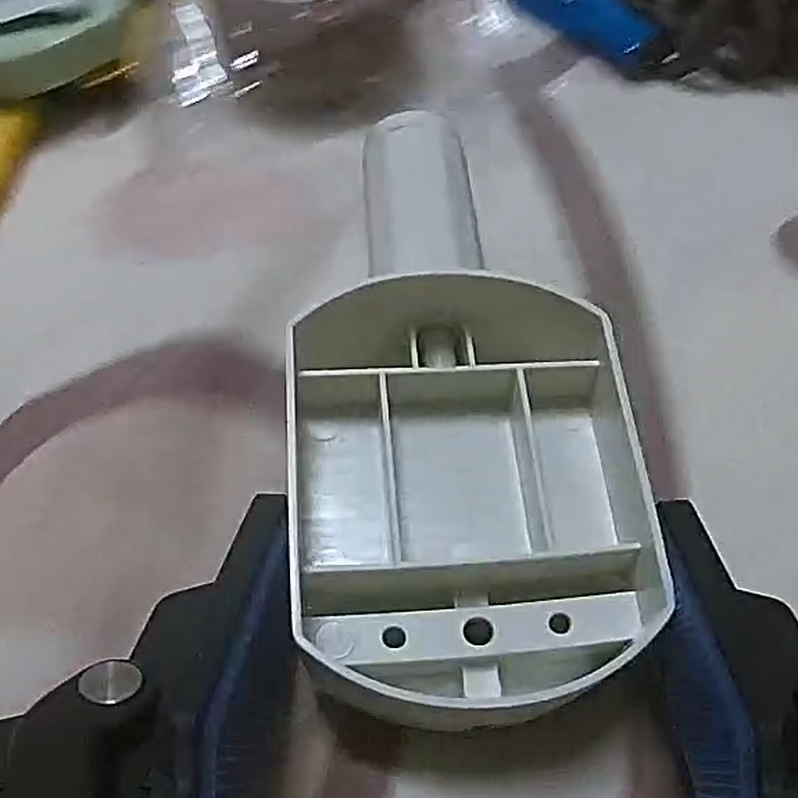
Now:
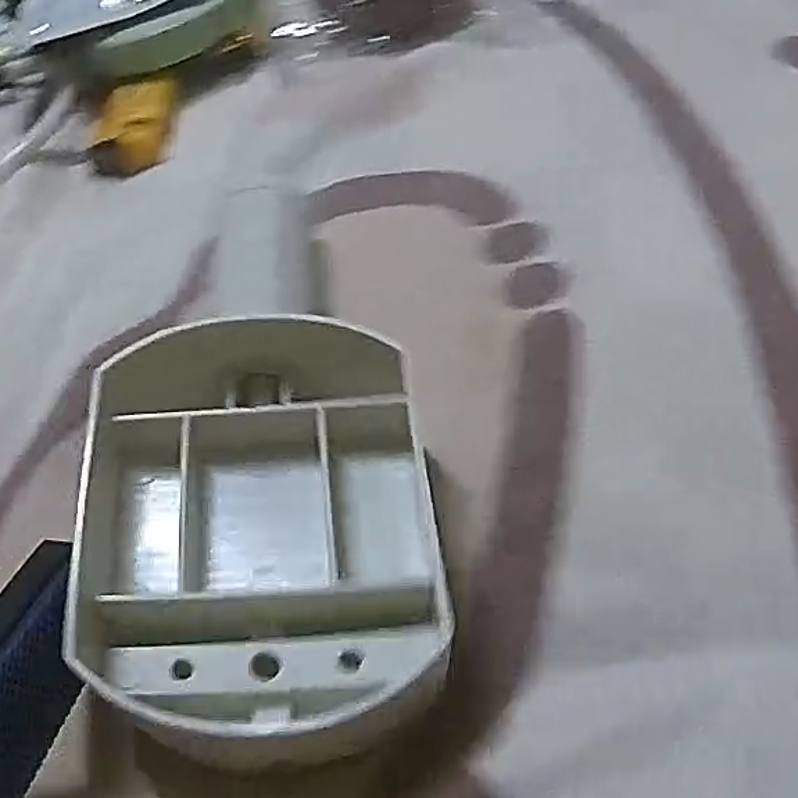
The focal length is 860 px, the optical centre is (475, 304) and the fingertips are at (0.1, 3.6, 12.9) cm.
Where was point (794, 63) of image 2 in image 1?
[795, 261]
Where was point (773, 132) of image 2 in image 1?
[740, 386]
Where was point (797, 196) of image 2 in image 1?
[741, 519]
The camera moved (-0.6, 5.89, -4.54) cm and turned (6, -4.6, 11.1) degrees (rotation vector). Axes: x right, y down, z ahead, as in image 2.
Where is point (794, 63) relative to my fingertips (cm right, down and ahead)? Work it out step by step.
Match in image 1: (795, 261)
Lens distortion: too large to triangulate
Estimated depth ≈ 21.0 cm
Right of the camera ≈ 8.4 cm
Down from the camera ≈ -6.4 cm
Offset = (right, down, depth) - fingertips = (8.4, -6.4, 21.0) - (0.1, 3.6, 12.9) = (8.3, -10.0, 8.1) cm
If I closed now, would that point be between the fingertips? no
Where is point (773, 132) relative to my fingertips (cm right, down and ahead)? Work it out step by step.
Match in image 1: (740, 386)
Lens distortion: significant, but it mostly cancels in the depth
With the camera's turn undone = (740, 386) rotated by (-6, 4.6, -11.1) degrees = (842, 419)
Parallax in y = 419 - 132 = 287 px
Pixels from centre = 419 - 304 = 115 px
Depth = (focal length × move down - pixels from centre × move ahead) / parallax = (860 × 5.89 - 115 × (-4.54)) / 287 = (5065.4 - (-522.1)) / 287 = 5587.5 / 287 = 19.5 cm
Right of the camera ≈ 7.2 cm
Down from the camera ≈ -4.1 cm
Offset = (right, down, depth) - fingertips = (7.2, -4.1, 19.5) - (0.1, 3.6, 12.9) = (7.1, -7.7, 6.6) cm
If I closed now, would that point be between the fingertips? no
